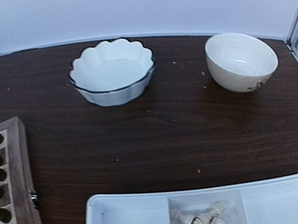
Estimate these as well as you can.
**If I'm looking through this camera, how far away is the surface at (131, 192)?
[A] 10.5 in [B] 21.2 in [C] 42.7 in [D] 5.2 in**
A

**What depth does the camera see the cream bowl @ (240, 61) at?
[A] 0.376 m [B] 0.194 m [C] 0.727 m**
A

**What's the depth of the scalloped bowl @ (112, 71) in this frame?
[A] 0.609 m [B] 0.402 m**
B

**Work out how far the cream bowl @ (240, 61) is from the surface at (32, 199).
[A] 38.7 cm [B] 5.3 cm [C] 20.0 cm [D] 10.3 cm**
A

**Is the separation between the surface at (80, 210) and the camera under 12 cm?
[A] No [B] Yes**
A

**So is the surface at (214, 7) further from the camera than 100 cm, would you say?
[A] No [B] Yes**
A

